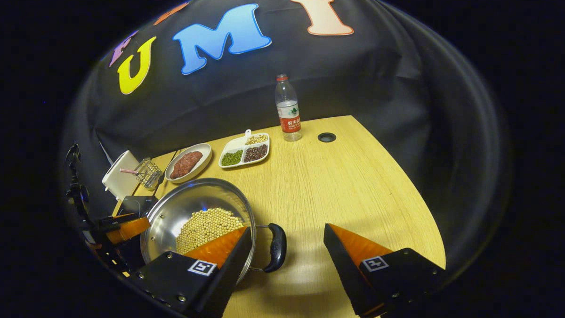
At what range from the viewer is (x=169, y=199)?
273mm

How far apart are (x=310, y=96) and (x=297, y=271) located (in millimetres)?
573

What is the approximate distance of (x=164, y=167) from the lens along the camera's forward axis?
0.544 m

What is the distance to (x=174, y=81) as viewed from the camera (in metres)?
0.417

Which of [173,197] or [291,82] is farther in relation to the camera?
[291,82]

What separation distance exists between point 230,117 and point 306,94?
0.307 m

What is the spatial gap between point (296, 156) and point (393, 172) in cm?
25.9

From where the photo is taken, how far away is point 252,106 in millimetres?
532

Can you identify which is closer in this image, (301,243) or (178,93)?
(301,243)

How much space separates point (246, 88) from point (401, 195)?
0.586m

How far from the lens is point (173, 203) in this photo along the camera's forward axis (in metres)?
0.277

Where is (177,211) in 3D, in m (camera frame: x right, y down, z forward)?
(-0.252, 0.139, 0.276)

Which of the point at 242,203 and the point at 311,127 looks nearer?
the point at 242,203

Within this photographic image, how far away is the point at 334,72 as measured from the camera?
436 mm

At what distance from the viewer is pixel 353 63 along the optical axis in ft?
1.315

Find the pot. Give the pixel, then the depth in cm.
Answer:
(188, 200), 29.4 cm

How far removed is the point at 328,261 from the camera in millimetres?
176

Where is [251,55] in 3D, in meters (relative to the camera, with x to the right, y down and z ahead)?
(-0.107, -0.407, 0.395)
